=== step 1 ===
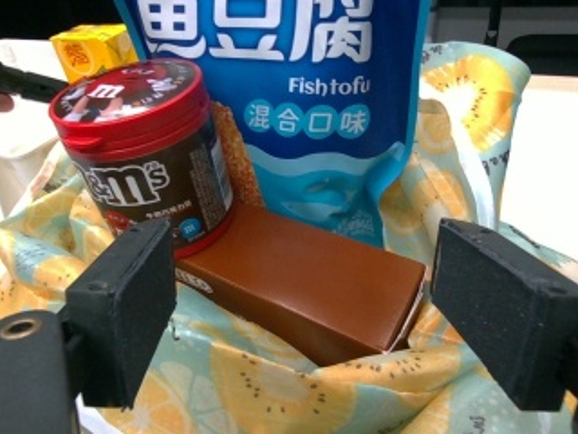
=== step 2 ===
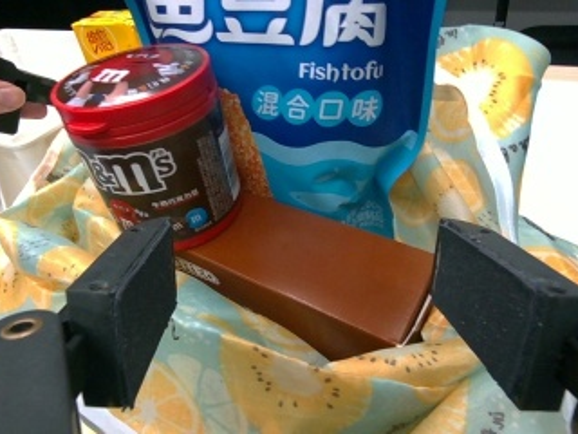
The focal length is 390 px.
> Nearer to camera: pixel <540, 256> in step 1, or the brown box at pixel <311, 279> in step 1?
The brown box at pixel <311, 279> in step 1.
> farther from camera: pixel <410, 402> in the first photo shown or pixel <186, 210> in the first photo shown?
Pixel <186, 210> in the first photo shown.
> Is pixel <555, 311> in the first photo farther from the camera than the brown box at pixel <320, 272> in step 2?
No.
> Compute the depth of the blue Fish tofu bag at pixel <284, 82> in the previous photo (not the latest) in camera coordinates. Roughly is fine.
Approximately 18 cm.
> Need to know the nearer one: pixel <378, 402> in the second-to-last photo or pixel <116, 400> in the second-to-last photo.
Pixel <116, 400> in the second-to-last photo.
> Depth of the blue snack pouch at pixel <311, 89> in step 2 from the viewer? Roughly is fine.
Approximately 17 cm.
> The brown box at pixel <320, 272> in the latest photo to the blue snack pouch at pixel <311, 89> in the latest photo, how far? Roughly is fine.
Approximately 8 cm.
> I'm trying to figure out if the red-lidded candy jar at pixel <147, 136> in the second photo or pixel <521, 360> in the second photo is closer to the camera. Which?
Pixel <521, 360> in the second photo.
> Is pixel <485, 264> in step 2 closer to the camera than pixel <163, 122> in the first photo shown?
Yes.
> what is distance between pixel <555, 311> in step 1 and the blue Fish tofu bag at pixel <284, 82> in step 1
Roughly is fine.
Approximately 14 cm.
